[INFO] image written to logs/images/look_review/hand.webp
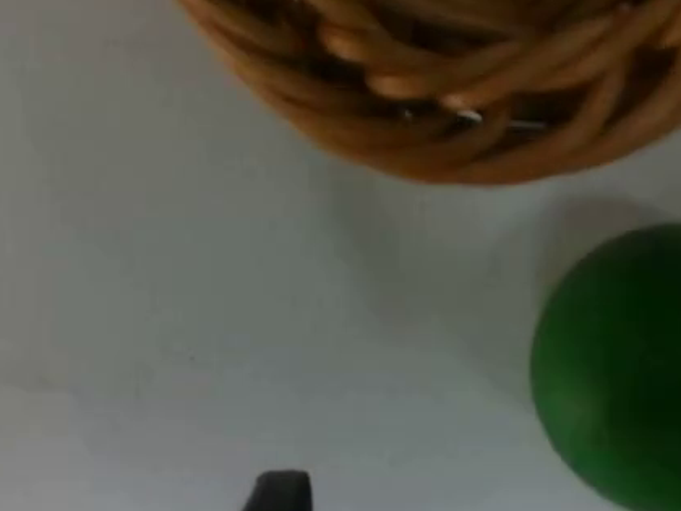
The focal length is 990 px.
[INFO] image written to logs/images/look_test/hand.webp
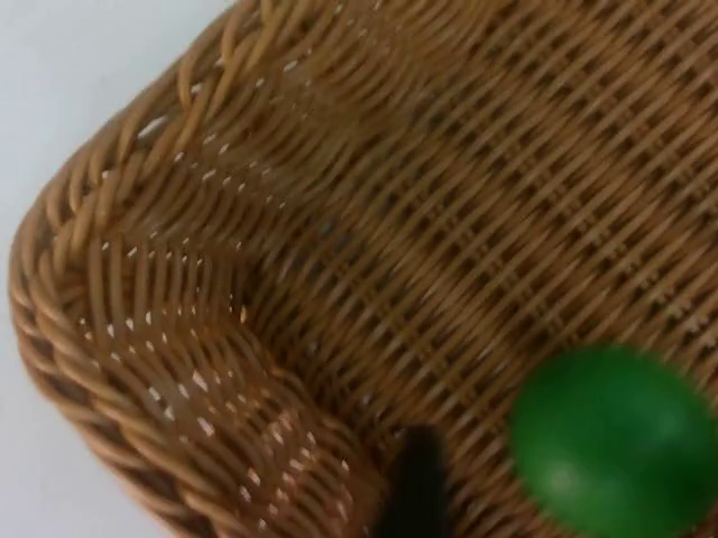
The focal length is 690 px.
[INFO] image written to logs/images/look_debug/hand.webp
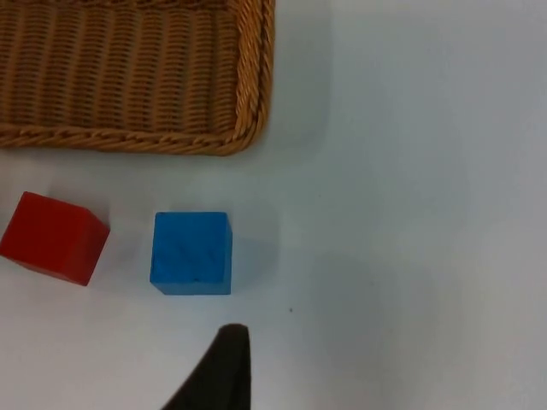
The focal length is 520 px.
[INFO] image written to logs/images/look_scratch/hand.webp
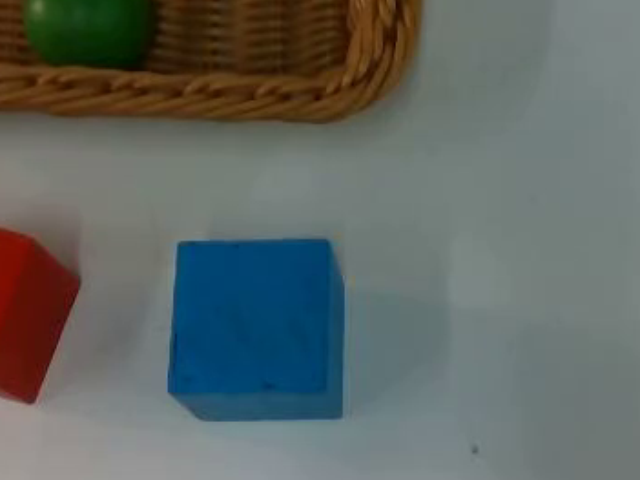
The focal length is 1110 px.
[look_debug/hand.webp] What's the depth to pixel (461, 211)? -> 407 mm or so.
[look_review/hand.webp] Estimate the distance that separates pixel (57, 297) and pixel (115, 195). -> 19 mm
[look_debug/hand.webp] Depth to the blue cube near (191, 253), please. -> Roughly 347 mm from the viewpoint.
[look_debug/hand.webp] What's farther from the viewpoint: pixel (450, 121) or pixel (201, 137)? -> Pixel (450, 121) is further.
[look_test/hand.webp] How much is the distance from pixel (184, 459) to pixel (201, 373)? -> Approximately 28 mm.
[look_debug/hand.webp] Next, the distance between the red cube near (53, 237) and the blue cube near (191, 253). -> About 96 mm, straight-line.
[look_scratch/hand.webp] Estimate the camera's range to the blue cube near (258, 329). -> 343 mm, roughly.
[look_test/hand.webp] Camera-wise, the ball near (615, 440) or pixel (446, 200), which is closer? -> The ball near (615, 440) is nearer the lens.
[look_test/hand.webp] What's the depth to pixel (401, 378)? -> Roughly 187 mm from the viewpoint.
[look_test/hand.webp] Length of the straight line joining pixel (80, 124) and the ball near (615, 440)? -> The distance is about 184 mm.
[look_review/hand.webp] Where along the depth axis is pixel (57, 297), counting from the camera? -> The depth is 163 mm.
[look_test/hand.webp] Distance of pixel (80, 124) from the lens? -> Depth: 224 mm.
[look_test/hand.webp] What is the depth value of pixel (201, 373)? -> Depth: 167 mm.
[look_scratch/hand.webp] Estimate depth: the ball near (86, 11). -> 391 mm from the camera.
